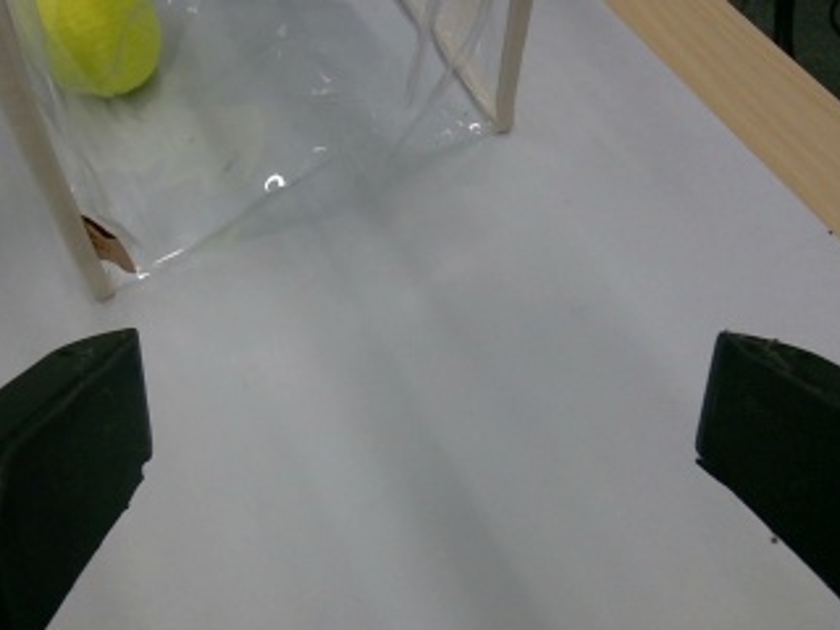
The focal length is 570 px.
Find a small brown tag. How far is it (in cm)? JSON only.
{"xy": [111, 250], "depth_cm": 24.5}
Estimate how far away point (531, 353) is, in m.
0.27
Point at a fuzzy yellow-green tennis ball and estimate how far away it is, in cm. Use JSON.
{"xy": [103, 32], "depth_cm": 28.6}
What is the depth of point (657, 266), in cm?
28.4
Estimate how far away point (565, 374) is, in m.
0.26
